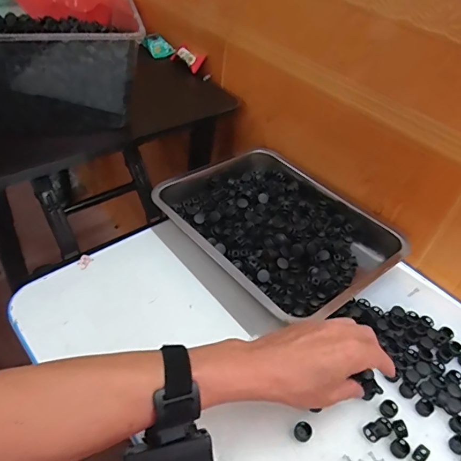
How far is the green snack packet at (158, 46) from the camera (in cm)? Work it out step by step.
Edge pixels: (147, 35), (168, 57)
True size ≈ 6.1 cm
Apparent size = √((168 - 147)² + (57 - 35)²) = 30 px
Focal length ≈ 430 px
Distance from the camera = focal length × true size / apparent size = 430 × 6.1 / 30 = 87.4 cm
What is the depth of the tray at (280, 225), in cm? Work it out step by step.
Edge pixels: (191, 173), (338, 310)
True size ≈ 29.3 cm
Apparent size = √((338 - 191)² + (310 - 173)²) = 201 px
Distance from the camera = focal length × true size / apparent size = 430 × 29.3 / 201 = 62.7 cm
